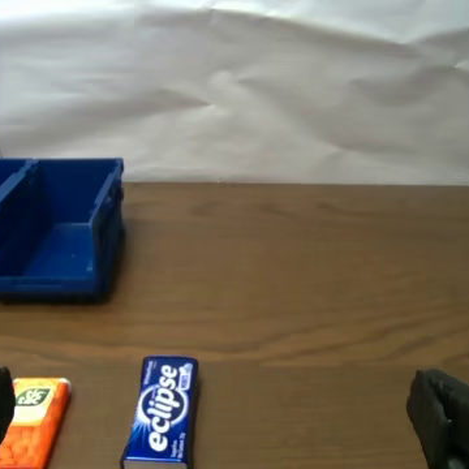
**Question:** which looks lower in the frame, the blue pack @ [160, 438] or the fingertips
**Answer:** The blue pack @ [160, 438].

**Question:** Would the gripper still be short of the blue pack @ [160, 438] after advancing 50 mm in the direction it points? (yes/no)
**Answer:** Yes.

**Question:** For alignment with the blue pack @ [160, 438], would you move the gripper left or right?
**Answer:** left

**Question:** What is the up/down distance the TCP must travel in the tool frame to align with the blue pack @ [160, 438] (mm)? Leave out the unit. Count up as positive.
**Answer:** -139

